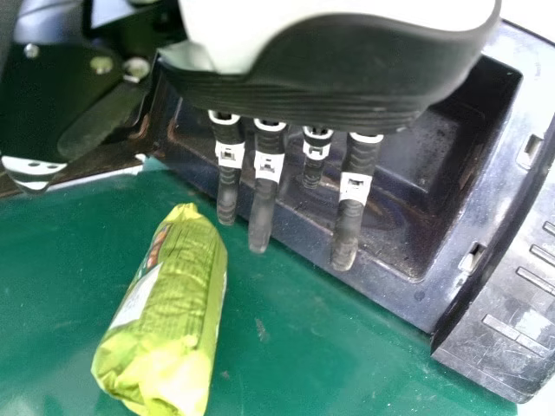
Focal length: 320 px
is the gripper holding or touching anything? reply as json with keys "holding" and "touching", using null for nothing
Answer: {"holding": null, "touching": null}
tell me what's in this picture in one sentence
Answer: a robot hand with dark, jointed fingers hangs over a green surface with a shiny yellow-green packet on it, beside a dark plastic bin.
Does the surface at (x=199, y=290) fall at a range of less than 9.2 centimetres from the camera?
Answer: nope
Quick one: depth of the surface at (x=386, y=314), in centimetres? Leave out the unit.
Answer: 25.7
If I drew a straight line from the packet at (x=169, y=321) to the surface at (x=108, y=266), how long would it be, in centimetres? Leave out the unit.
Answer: 10.6
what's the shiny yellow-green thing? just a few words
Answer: a wrapped food packet
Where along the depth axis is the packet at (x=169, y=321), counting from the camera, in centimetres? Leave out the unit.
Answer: 11.6
